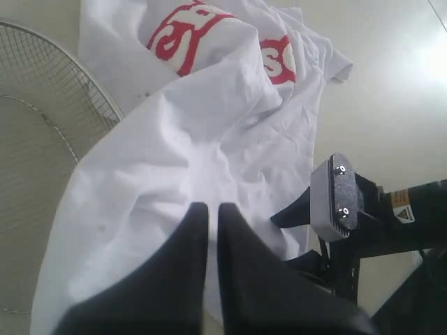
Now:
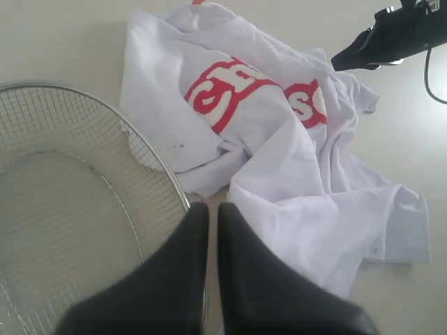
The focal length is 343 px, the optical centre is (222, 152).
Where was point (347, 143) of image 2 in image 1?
[314, 103]
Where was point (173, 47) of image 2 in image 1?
out of view
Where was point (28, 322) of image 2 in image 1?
out of view
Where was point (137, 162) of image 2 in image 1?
[95, 113]
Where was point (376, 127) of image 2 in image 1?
[343, 89]
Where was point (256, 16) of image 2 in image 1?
out of view
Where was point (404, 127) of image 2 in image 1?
[370, 90]
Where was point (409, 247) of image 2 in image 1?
hidden
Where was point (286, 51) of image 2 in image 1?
[257, 3]
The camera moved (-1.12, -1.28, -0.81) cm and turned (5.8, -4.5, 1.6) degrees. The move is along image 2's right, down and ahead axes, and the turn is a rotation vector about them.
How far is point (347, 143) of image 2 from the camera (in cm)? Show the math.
Same point in image 1: (314, 103)
Lens distortion: small
With the camera's turn undone = (314, 103) rotated by (-5.8, 4.5, -1.6) degrees = (342, 134)
Shift in y = 134 − 143 = -9 px, too small to triangulate
Depth ≈ 53.2 cm
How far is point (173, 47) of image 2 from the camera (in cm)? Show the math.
Same point in image 1: out of view, so can't triangulate
Depth ≈ 47.4 cm
